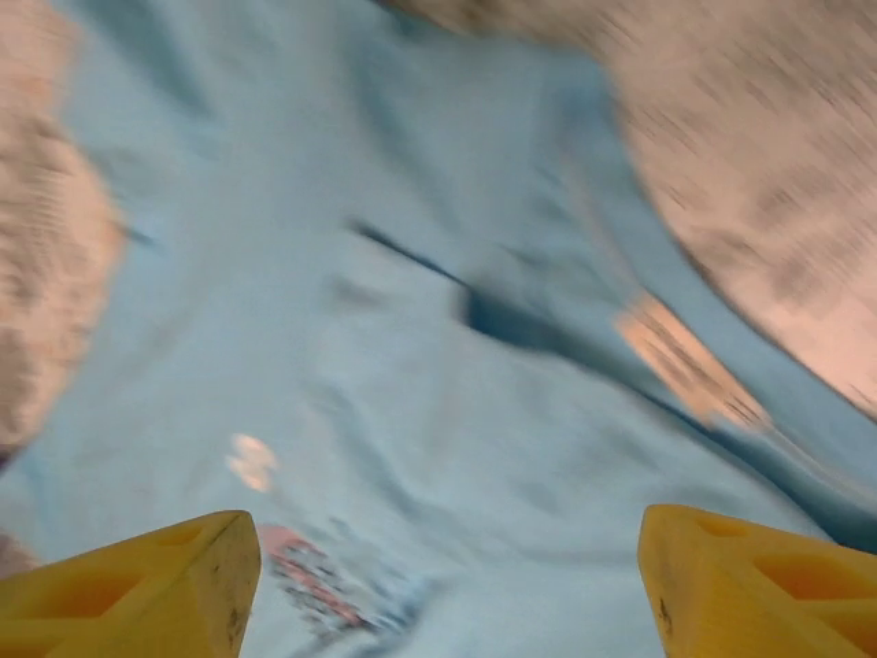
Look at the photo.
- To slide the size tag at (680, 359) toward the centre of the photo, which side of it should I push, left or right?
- Right
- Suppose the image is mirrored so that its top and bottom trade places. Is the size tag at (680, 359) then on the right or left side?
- Right
